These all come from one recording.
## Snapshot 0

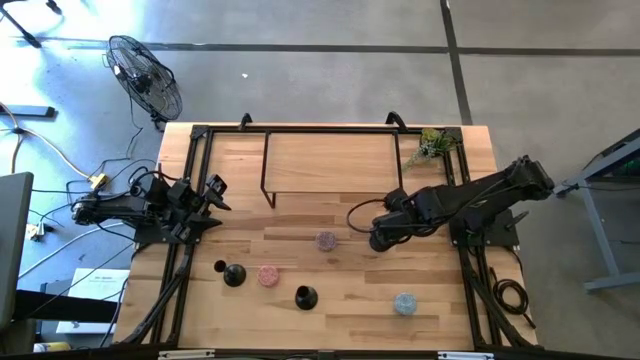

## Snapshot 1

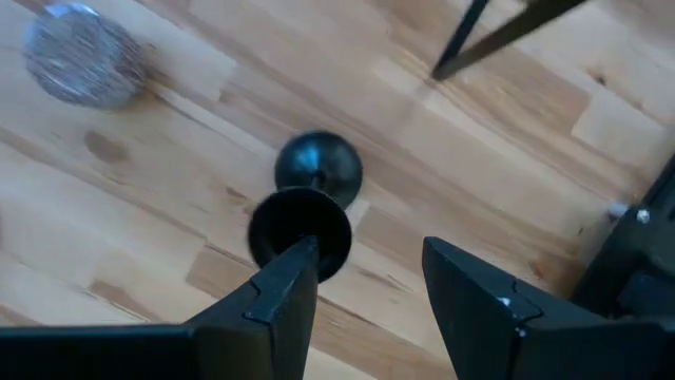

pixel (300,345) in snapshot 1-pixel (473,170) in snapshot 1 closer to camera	pixel (300,345) in snapshot 1
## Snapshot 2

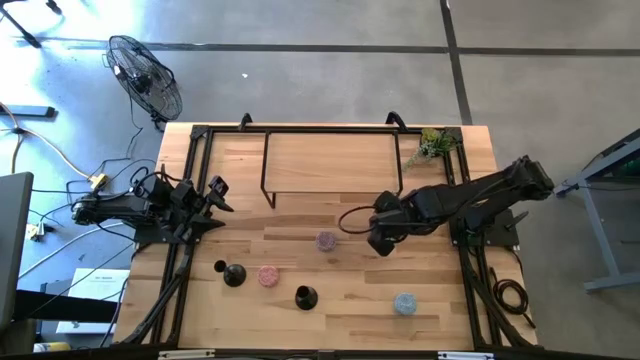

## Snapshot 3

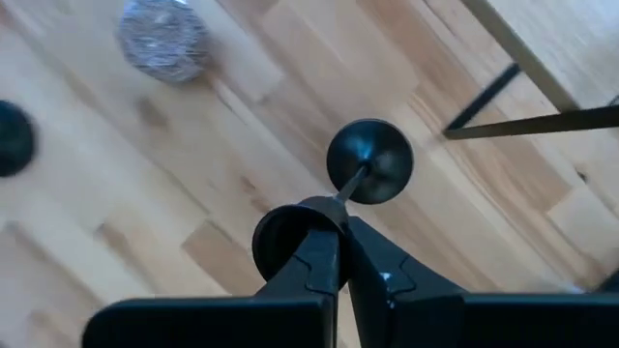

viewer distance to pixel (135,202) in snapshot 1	0.271 meters
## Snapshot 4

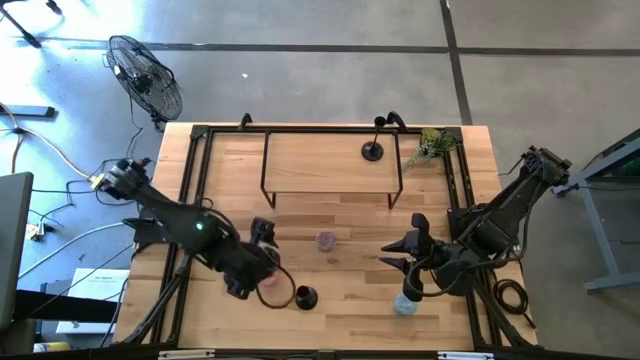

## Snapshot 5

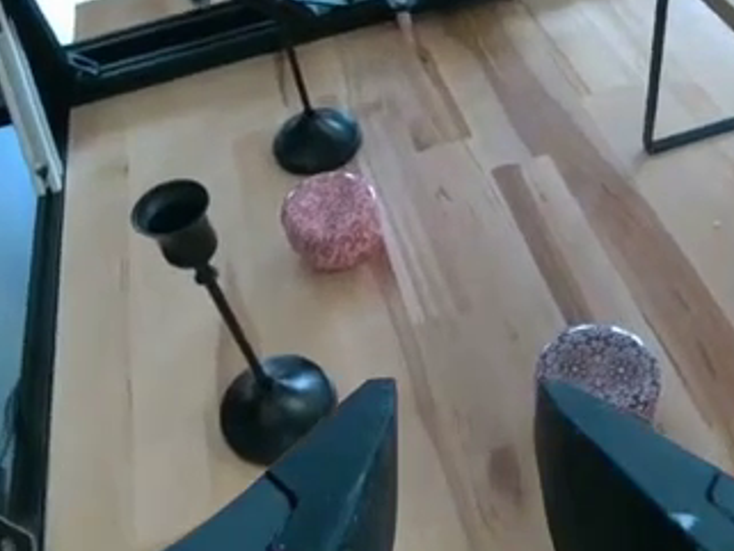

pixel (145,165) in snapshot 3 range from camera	0.279 meters
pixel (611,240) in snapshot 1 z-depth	0.284 meters
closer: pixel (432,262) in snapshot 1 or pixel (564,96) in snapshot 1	pixel (432,262) in snapshot 1
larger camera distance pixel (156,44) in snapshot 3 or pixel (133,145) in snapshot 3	pixel (133,145) in snapshot 3
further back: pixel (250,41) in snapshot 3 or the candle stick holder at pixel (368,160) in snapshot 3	pixel (250,41) in snapshot 3
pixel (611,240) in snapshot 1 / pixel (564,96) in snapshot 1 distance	0.127 meters
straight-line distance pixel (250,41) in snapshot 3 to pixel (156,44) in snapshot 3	0.078 meters
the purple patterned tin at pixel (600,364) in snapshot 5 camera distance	0.373 meters
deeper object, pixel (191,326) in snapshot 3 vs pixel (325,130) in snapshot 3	pixel (325,130) in snapshot 3
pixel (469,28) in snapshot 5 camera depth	0.641 meters
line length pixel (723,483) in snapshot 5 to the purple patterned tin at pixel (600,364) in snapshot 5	0.315 meters
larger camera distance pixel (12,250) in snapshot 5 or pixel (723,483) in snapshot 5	pixel (12,250) in snapshot 5
